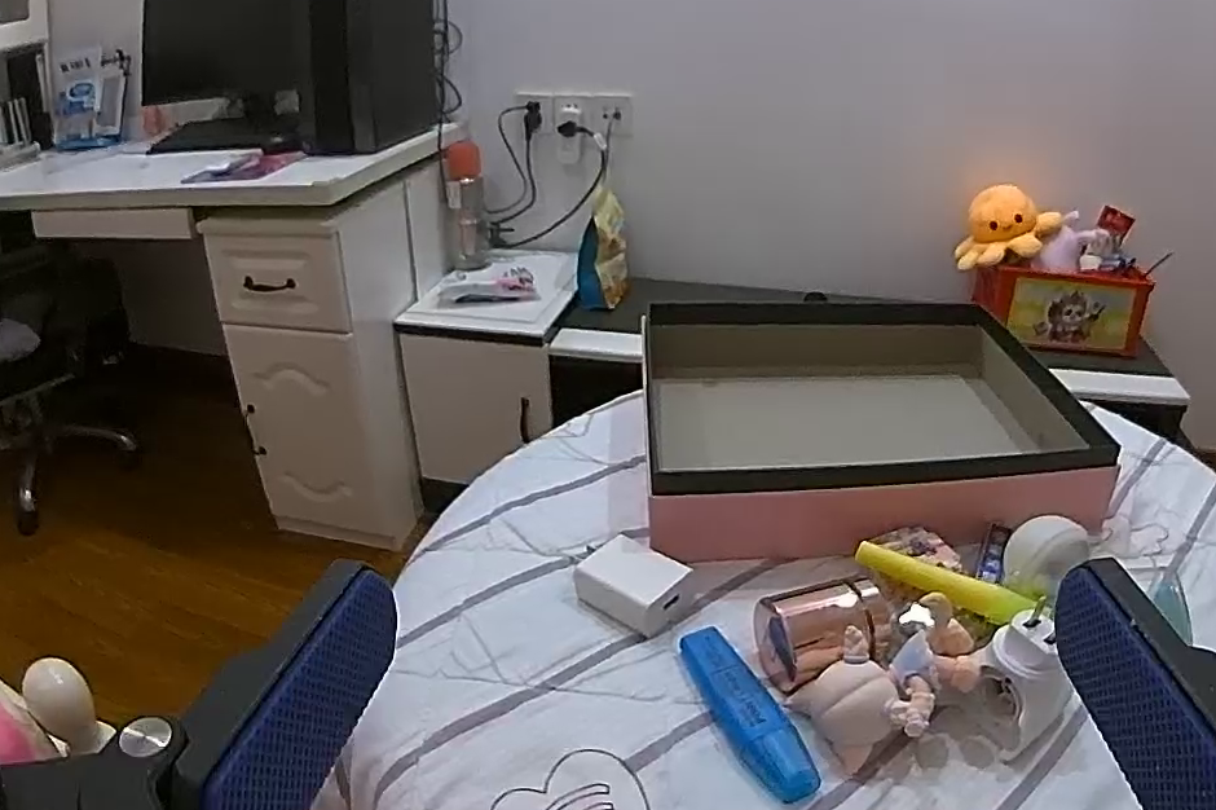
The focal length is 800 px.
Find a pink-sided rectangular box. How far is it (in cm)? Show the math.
Location: (805, 426)
Endpoints: (648, 433), (1091, 417)
Size in the image = √((1091 − 648)² + (433 − 417)²) = 443 px
Physical size ≈ 30.2 cm
Depth = focal length × physical size ÷ size in the image = 800 × 30.2 ÷ 443 = 54.5 cm
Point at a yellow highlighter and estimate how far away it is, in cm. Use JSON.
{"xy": [992, 602], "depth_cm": 35.3}
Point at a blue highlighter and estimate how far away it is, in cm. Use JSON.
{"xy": [754, 725], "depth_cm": 31.0}
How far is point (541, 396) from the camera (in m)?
1.431
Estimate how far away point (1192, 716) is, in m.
0.071
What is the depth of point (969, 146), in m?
1.544
